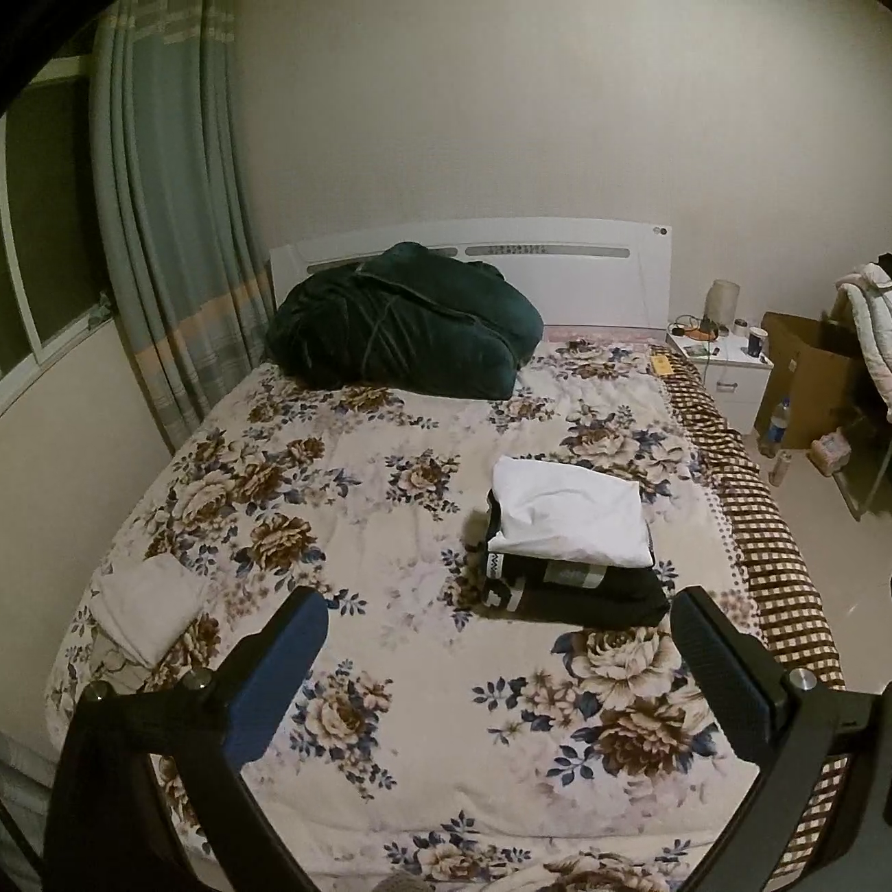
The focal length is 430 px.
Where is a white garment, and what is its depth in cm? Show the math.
Position in the image: (563, 512)
Edges: (499, 504), (645, 522)
Size in the image = sqrt((645 - 499)^2 + (522 - 504)^2) = 147 px
Physical size ≈ 22.7 cm
Depth = focal length * physical size / size in the image = 430 * 22.7 / 147 = 66.4 cm
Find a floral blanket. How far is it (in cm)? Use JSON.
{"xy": [449, 742], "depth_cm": 50.1}
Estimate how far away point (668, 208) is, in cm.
128.7
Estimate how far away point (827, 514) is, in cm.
135.7
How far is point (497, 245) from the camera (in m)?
1.390
